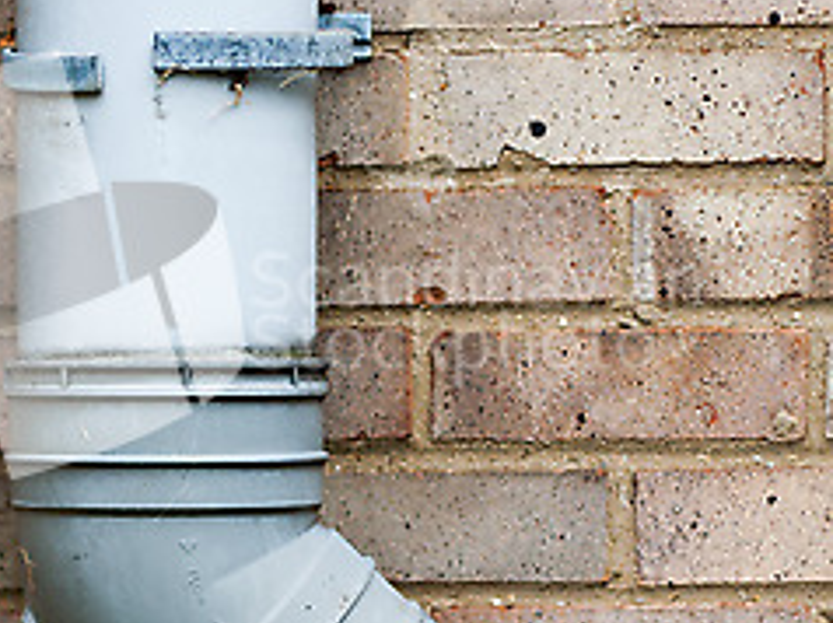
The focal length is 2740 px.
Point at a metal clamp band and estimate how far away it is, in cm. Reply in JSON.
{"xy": [271, 50], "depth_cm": 136.8}
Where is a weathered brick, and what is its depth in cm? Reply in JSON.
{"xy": [624, 106], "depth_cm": 153.0}
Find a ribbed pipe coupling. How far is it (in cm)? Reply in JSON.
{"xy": [204, 579], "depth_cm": 134.6}
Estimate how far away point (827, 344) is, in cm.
153.4
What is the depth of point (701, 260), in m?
1.531
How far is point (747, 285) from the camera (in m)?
1.531
